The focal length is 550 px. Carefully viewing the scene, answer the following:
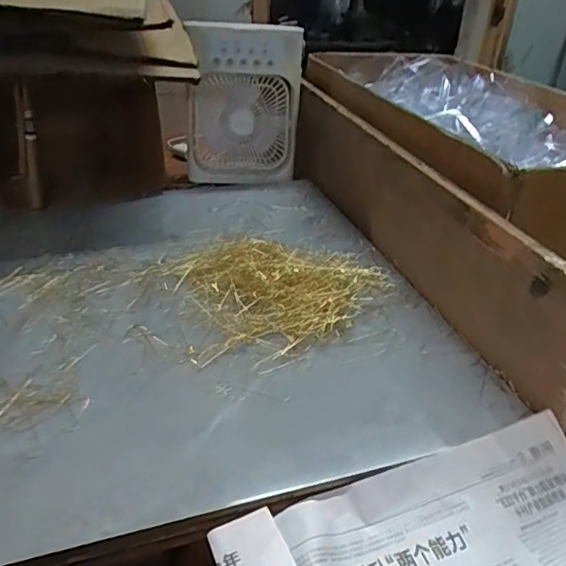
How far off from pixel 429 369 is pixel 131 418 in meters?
0.298

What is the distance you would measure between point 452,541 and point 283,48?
29.21 inches

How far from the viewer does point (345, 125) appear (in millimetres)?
812

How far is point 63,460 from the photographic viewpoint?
1.467 ft

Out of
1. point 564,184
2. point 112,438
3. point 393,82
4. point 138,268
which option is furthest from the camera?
point 393,82

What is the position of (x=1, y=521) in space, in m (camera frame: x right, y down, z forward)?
(-0.205, 0.173, 0.398)

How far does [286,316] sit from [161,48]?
43.2 cm

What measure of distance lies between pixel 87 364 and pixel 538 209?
48.5 centimetres

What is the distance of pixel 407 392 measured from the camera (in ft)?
1.735

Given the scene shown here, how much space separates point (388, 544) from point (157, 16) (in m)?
0.656

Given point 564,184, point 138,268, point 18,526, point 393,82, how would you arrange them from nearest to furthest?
point 18,526, point 564,184, point 138,268, point 393,82

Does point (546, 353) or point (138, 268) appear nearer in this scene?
point (546, 353)

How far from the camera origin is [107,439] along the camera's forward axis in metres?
0.467

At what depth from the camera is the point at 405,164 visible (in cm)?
67.9

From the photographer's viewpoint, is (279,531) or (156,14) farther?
(156,14)

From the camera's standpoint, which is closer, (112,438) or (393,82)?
(112,438)

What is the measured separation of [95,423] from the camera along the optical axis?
48.2 centimetres

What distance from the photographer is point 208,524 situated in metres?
0.408

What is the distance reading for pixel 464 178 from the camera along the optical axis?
0.601 metres

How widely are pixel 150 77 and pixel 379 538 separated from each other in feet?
2.011

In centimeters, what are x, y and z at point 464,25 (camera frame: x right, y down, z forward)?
(54.9, -78.2, 165.9)

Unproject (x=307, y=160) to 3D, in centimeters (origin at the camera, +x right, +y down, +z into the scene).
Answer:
(4.3, -21.7, 96.7)

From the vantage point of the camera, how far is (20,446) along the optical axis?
17.85 inches
